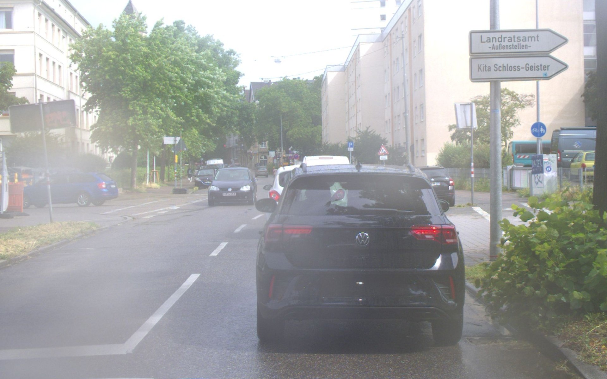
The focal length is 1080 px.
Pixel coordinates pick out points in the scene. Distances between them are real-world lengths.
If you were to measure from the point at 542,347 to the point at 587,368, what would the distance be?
0.95 meters

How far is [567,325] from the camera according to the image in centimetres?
930

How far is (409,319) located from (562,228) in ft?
6.52

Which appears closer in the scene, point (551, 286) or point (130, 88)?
point (551, 286)

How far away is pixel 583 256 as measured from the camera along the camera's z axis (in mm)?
9567

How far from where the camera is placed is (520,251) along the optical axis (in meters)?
9.74

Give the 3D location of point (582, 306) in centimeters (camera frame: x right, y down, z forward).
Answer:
(236, 100, 908)

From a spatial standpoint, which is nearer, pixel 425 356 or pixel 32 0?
pixel 425 356

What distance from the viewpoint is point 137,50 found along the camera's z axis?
6415cm

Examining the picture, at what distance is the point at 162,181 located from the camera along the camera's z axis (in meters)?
77.4

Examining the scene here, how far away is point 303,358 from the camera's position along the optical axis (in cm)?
864

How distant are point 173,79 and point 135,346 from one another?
5584 centimetres

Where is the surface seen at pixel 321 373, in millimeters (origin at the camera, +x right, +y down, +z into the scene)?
(156, 1446, 8387)

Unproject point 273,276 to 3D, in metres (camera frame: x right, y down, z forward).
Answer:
(-0.23, 0.73, 8.77)

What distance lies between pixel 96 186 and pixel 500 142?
22472 millimetres

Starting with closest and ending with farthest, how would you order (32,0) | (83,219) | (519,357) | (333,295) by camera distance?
(333,295) → (519,357) → (83,219) → (32,0)

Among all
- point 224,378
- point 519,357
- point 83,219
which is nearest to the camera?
point 224,378

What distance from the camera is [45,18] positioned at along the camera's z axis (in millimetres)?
77847

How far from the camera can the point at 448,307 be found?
869 cm

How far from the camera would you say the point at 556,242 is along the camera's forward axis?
31.5 ft

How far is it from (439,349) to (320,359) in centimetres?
99

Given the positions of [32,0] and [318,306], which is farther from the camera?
[32,0]

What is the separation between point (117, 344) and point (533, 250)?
3.80 m
